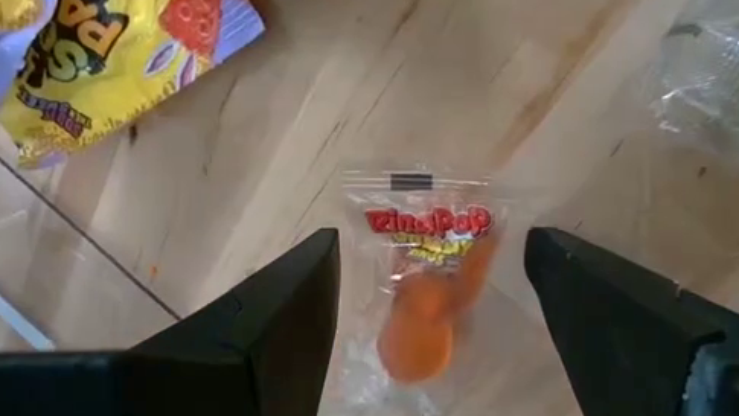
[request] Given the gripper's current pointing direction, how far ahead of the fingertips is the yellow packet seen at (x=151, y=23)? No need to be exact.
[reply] Measured along the approach axis, the fingertips are short of the yellow packet seen at (x=151, y=23) by 3 cm.
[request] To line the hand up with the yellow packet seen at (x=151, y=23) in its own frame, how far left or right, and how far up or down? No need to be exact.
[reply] The in-plane displacement from the gripper axis to the yellow packet seen at (x=151, y=23) amounts to 7 cm to the left and 5 cm up.
